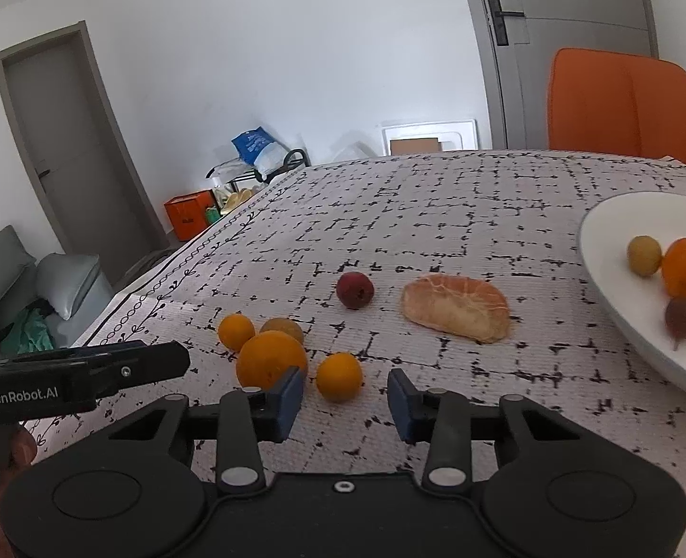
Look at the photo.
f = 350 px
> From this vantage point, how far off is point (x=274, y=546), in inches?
Somewhere near 1.6 in.
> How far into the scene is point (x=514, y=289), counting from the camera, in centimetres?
Point (x=514, y=289) sits about 21.1 cm away.
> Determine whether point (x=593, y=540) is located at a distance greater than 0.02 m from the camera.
Yes.
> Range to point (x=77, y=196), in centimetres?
Close to 195.0 cm.
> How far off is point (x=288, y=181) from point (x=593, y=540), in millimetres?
My estimate is 547 mm.
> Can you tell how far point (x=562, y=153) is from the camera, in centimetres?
I'd estimate 38.5 cm.
